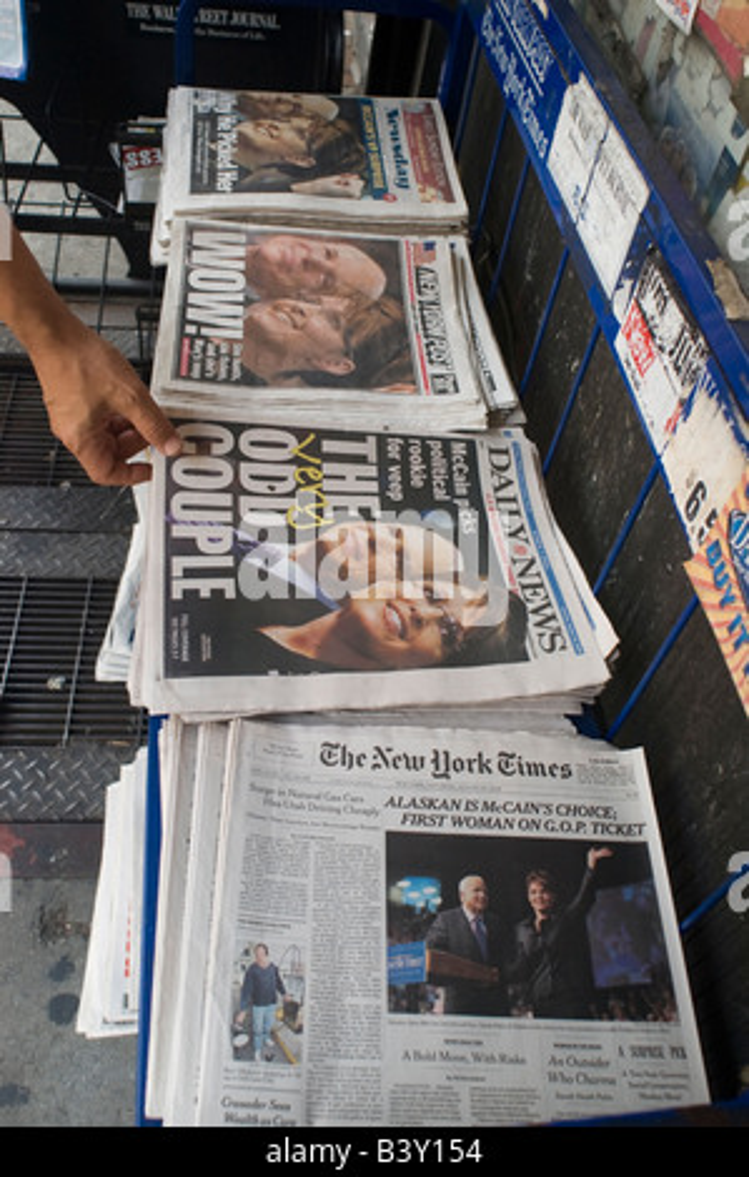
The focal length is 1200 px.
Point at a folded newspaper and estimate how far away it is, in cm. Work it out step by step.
Pixel: (392, 940)
Edges: (161, 910), (682, 960)
Span in the image = √((682 − 161)² + (960 − 910)²) = 523 px
Actual span ≈ 34.0 cm
Distance from the camera = focal length × actual span ÷ span in the image = 1200 × 34.0 ÷ 523 = 78.0 cm
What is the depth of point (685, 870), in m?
0.864
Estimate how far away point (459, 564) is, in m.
0.951
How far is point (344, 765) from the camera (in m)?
0.842
